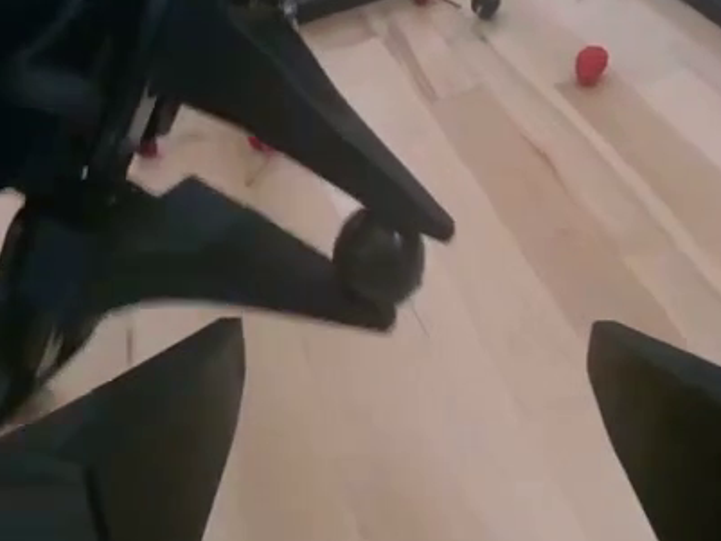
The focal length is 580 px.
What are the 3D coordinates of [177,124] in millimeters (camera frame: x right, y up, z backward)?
(-150, 119, -475)

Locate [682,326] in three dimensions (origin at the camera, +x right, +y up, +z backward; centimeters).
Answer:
(17.0, -2.9, -30.3)

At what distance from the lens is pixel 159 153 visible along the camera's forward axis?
0.456 metres

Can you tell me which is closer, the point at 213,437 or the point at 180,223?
the point at 213,437

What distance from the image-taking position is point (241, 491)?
0.288 meters

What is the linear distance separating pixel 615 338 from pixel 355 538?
0.685 feet

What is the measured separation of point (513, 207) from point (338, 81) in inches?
7.68

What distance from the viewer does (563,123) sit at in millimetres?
407

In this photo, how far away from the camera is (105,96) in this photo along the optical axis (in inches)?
5.23

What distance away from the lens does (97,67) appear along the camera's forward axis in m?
0.132

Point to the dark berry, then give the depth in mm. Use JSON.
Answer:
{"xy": [374, 259], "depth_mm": 149}

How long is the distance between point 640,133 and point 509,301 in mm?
165

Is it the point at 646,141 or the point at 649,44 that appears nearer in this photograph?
the point at 646,141

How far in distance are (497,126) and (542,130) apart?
0.103 ft

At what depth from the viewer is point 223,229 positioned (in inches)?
5.90

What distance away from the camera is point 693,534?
78 millimetres

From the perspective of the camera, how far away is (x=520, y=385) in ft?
0.979
